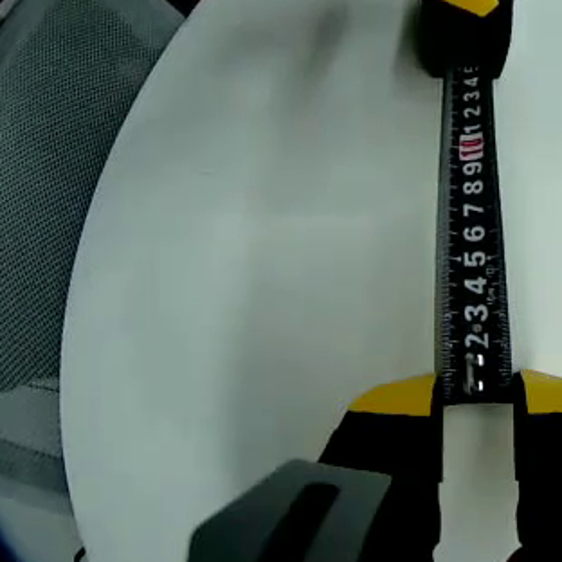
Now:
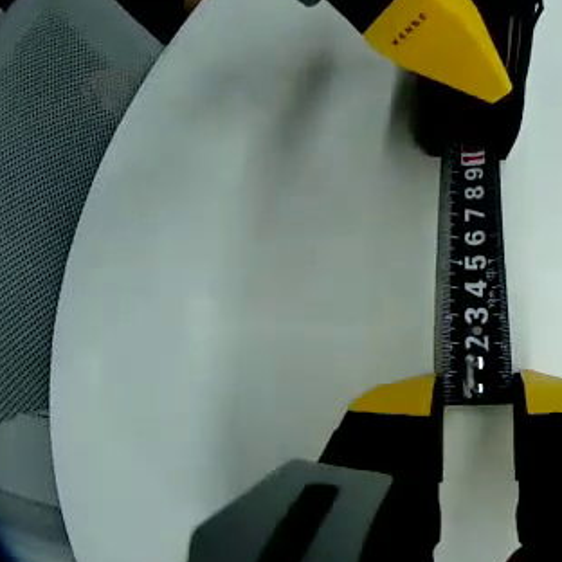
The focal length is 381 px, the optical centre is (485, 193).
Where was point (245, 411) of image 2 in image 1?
[255, 307]
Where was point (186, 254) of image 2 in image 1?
[209, 176]
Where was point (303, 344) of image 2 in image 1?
[315, 239]
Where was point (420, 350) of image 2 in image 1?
[421, 236]
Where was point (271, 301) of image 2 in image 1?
[287, 205]
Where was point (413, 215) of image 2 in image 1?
[417, 126]
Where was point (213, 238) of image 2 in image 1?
[235, 160]
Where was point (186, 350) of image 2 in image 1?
[203, 259]
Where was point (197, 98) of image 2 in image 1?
[219, 52]
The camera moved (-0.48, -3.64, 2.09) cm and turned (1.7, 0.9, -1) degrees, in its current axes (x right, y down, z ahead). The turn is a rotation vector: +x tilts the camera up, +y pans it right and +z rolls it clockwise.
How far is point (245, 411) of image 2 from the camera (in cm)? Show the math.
Same point in image 1: (255, 307)
Lens distortion: too large to triangulate
Depth by eye ≈ 11.2 cm
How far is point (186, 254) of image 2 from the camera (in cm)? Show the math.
Same point in image 1: (209, 176)
Lens distortion: too large to triangulate
Depth by eye ≈ 14.2 cm
